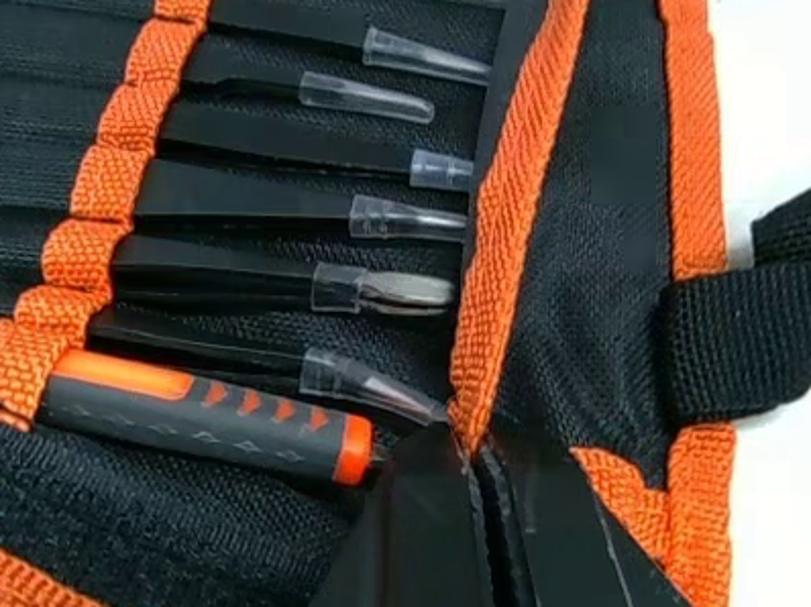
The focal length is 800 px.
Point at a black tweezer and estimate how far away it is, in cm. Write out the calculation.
Position in the image: (139, 335)
Edge pixels: (89, 323), (439, 402)
Span in the image = √((439 − 89)² + (402 − 323)²) = 359 px
True span ≈ 5.0 cm
Depth = focal length × true span / span in the image = 800 × 5.0 / 359 = 11.1 cm
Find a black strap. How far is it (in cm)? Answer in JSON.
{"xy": [750, 335], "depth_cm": 11.1}
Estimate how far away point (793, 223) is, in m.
0.119
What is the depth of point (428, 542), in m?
0.067
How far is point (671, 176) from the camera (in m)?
0.129
